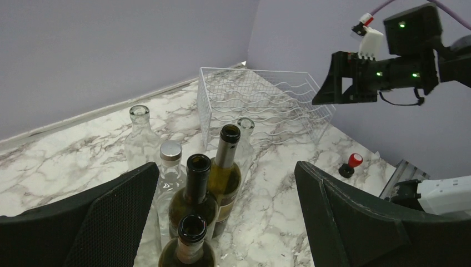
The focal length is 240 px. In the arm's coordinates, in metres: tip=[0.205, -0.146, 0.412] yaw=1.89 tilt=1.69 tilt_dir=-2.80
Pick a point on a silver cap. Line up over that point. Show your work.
Silver cap: pixel (170, 147)
Spot straight below the gripper: below the image
Gap right in the image ~ -0.064 m
Gap up in the image ~ 0.162 m
Image right, in the arm's axes = (cos(yaw), sin(yaw)) = (cos(1.89), sin(1.89)) = (-0.314, 0.949)
Image up, in the arm's axes = (-sin(yaw), cos(yaw)) = (-0.949, -0.314)
Move = gap right * image right + gap up * image up = -0.064 * (-0.314, 0.949) + 0.162 * (-0.949, -0.314) = (-0.134, -0.112) m
Target = tip + move = (0.205, -0.146) + (-0.134, -0.112) = (0.071, -0.258) m
Distance to move = sqrt((-0.134)**2 + (-0.112)**2) = 0.175 m
Lined up already (within 0.02 m)? 0.175 >= 0.02, so no
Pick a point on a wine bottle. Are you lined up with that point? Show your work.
Wine bottle: pixel (191, 201)
Spot straight below the gripper: below the image
Gap right in the image ~ -0.022 m
Gap up in the image ~ 0.081 m
Image right, in the arm's axes = (cos(yaw), sin(yaw)) = (cos(1.89), sin(1.89)) = (-0.314, 0.949)
Image up, in the arm's axes = (-sin(yaw), cos(yaw)) = (-0.949, -0.314)
Move = gap right * image right + gap up * image up = -0.022 * (-0.314, 0.949) + 0.081 * (-0.949, -0.314) = (-0.070, -0.046) m
Target = tip + move = (0.205, -0.146) + (-0.070, -0.046) = (0.135, -0.192) m
Distance to move = sqrt((-0.070)**2 + (-0.046)**2) = 0.084 m
Lined up (within 0.02 m)? 0.084 >= 0.02, so no
